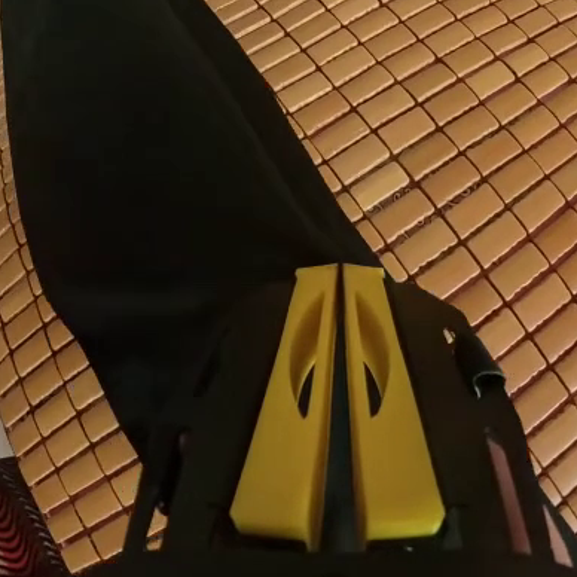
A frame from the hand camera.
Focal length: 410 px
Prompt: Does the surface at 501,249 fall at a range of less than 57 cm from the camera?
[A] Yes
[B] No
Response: A

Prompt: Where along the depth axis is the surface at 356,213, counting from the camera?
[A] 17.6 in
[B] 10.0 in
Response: B

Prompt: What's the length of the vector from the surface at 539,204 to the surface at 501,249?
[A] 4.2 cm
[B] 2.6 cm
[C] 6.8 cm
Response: A

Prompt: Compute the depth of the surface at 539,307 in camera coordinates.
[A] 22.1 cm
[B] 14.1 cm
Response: A

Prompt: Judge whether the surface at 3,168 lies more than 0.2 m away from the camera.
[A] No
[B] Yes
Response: B

